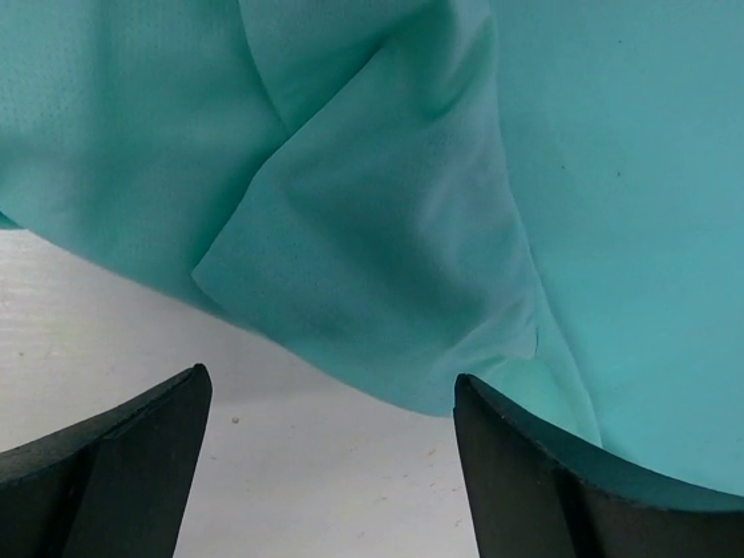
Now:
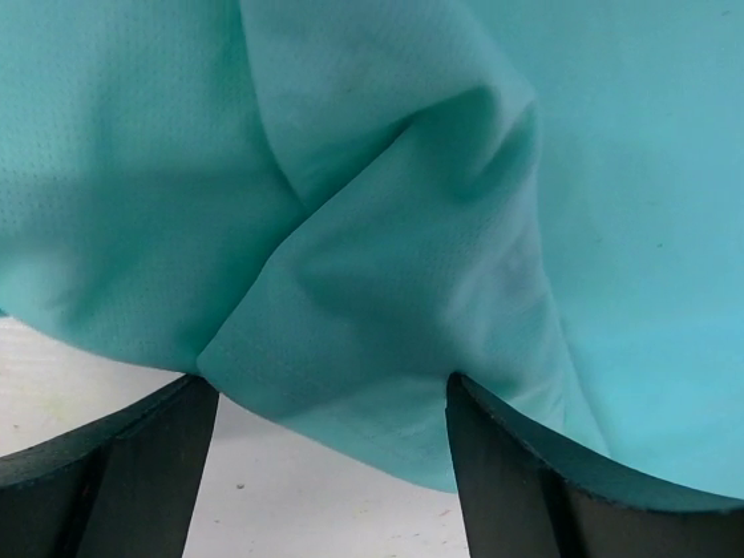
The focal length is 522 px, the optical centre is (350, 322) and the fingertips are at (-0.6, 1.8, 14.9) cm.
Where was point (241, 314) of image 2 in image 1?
[232, 226]
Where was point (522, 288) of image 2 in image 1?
[491, 205]
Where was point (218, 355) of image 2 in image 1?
[212, 265]
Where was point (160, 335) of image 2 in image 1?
[157, 246]
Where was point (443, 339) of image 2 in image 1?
[419, 246]
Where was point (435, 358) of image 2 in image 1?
[413, 265]
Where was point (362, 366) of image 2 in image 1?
[345, 279]
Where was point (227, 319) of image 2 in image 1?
[220, 232]
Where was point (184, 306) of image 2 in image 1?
[179, 218]
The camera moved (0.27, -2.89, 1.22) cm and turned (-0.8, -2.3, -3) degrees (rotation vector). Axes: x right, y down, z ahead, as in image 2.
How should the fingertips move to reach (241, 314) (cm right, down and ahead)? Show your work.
Same point in image 1: (232, 226)
Lens distortion: small
With the camera's turn undone = (232, 226) rotated by (0.8, 2.3, 3) degrees = (259, 214)
Parallax in y = 214 - 314 = -100 px
Pixels from centre = 214 - 322 = -108 px
Depth = (focal length × move down - pixels from centre × move ahead) / parallax = (522 × (-2.89) - (-108) × 1.22) / (-100) = (-1508.58 - (-131.76)) / (-100) = -1376.82 / (-100) = 13.8 cm
Right of the camera = (x - centre x) × depth / focal length = (241 - 350) × 13.8 / 522 = -2.9 cm
Down from the camera = (y - centre y) × depth / focal length = (314 - 322) × 13.8 / 522 = -0.2 cm
Offset = (right, down, depth) - fingertips = (-2.9, -0.2, 13.8) - (-0.6, 1.8, 14.9) = (-2.3, -2.0, -1.1) cm
Is that point where the fingertips would close? no
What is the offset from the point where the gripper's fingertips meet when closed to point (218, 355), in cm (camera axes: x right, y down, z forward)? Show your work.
Same point in image 1: (212, 265)
Lens distortion: small
With the camera's turn undone = (212, 265) rotated by (0.8, 2.3, 3) degrees = (237, 252)
Parallax in y = 252 - 355 = -103 px
Pixels from centre = 252 - 322 = -70 px
Depth = (focal length × move down - pixels from centre × move ahead) / parallax = (522 × (-2.89) - (-70) × 1.22) / (-103) = (-1508.58 - (-85.4)) / (-103) = -1423.18 / (-103) = 13.8 cm
Right of the camera = (x - centre x) × depth / focal length = (218 - 350) × 13.8 / 522 = -3.5 cm
Down from the camera = (y - centre y) × depth / focal length = (355 - 322) × 13.8 / 522 = 0.9 cm
Offset = (right, down, depth) - fingertips = (-3.5, 0.9, 13.8) - (-0.6, 1.8, 14.9) = (-2.9, -0.9, -1.1) cm
Is that point where the fingertips would close? maybe
